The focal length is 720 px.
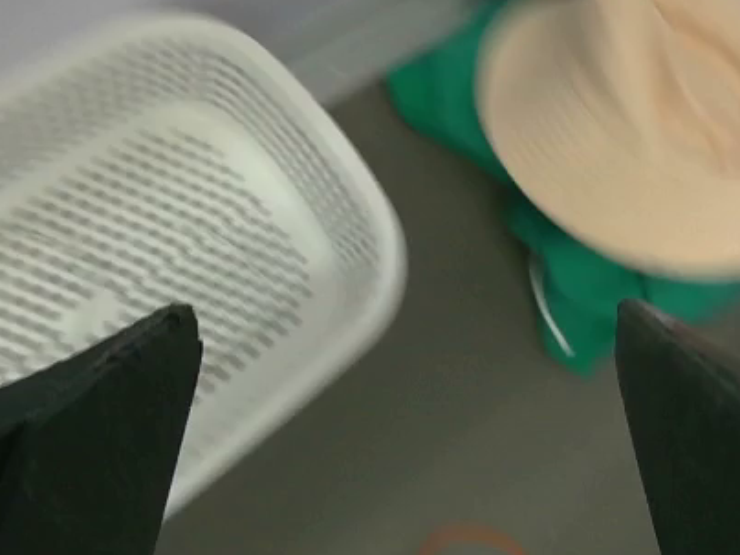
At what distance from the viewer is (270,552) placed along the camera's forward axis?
1.528ft

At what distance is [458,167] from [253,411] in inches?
10.04

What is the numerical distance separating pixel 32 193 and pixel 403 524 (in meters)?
0.328

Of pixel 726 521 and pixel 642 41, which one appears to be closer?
pixel 726 521

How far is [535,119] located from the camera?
44.7cm

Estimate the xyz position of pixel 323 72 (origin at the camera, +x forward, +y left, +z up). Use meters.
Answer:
(0.560, 0.037, 0.163)

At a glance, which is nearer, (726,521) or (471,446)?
(726,521)

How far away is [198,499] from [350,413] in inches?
4.34

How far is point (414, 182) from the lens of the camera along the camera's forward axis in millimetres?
542

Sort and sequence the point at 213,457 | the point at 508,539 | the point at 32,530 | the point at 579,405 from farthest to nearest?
the point at 579,405 → the point at 508,539 → the point at 213,457 → the point at 32,530

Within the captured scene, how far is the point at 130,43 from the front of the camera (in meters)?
0.430

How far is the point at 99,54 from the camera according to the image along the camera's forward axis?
422 millimetres

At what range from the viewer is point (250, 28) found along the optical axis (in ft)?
1.768

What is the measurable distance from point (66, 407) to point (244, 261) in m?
0.404

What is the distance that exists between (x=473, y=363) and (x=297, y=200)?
0.172 metres

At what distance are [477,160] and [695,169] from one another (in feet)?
0.559

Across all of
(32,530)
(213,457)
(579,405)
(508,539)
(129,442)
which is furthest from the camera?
(579,405)

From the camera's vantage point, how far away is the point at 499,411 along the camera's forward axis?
0.520 m

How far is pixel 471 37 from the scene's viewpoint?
1.724ft

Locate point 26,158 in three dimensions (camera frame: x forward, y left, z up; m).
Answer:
(0.459, 0.219, 0.076)

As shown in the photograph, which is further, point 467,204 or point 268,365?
point 467,204

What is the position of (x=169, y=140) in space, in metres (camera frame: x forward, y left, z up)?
(0.501, 0.140, 0.096)

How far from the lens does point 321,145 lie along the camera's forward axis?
452mm
